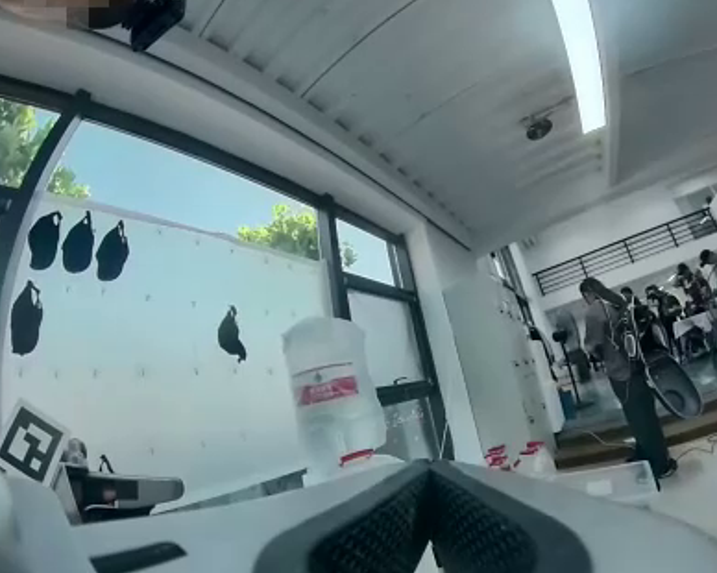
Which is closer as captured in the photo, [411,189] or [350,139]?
[350,139]

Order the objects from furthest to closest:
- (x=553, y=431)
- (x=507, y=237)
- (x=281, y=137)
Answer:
(x=507, y=237)
(x=553, y=431)
(x=281, y=137)

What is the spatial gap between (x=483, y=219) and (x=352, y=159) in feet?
6.45

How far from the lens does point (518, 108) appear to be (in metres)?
1.80

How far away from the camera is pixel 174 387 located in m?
1.12

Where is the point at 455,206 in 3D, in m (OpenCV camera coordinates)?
(1.061, -0.936, 3.004)

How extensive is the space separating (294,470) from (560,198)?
11.875 feet

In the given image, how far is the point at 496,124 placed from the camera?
198.2 centimetres

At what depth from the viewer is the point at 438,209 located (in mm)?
2916

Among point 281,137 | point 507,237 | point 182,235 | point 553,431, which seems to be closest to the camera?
point 182,235

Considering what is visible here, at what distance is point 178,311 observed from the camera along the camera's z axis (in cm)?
127.0

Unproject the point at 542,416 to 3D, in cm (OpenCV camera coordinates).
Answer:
(158.0, 113.5, 191.4)

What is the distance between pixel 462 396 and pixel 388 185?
1905 mm

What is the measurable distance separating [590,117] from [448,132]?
1.09m

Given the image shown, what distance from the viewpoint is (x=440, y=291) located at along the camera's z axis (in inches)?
95.55

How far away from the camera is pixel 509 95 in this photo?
5.600 feet

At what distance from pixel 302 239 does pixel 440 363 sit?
1.50m

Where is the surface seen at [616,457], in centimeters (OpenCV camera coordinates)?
(215.9, 145.2, 145.1)

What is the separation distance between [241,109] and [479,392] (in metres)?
2.55

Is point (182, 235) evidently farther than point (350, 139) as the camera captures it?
No

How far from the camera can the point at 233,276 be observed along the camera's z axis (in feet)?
5.08

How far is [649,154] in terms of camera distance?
1913 mm

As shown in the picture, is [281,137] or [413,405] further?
[413,405]
